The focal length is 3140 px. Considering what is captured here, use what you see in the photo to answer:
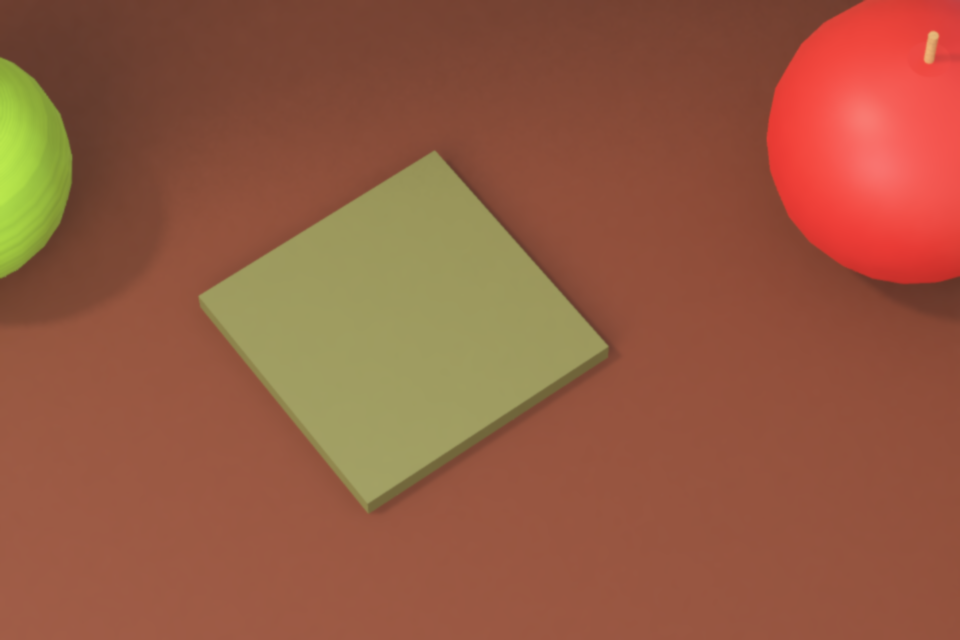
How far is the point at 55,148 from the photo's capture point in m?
0.815

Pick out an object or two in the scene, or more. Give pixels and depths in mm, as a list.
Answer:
- tile (402, 330): 827 mm

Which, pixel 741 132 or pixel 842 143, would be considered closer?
pixel 842 143

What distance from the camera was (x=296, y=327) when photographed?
0.828 meters

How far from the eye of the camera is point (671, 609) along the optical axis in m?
0.791

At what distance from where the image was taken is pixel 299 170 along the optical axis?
86.1 cm

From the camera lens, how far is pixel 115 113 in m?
0.871

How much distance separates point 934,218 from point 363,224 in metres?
0.155

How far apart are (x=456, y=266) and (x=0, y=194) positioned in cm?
12.3

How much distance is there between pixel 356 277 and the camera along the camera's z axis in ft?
2.743

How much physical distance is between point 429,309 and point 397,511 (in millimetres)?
58

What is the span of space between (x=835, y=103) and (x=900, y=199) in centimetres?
2.9

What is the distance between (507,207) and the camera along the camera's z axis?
854mm

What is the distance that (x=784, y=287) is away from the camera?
83.9 cm

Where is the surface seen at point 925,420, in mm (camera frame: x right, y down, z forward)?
(116, 26, 818)

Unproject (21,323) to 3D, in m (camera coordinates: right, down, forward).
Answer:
(-0.122, 0.001, 0.837)
